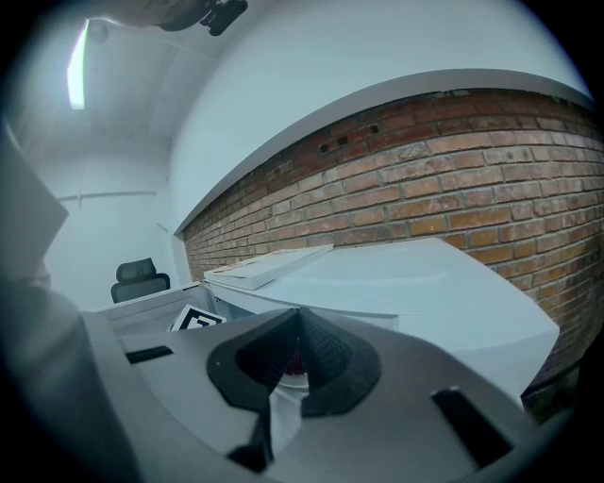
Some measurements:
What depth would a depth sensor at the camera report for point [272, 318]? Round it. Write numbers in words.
three inches

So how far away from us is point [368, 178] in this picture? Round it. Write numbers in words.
sixteen inches

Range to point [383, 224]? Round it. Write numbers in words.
sixteen inches

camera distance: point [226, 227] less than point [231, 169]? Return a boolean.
false

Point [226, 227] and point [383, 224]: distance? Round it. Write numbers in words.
thirty-eight inches

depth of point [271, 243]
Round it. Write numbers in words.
twenty-eight inches

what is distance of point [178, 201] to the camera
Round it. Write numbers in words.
forty-six inches

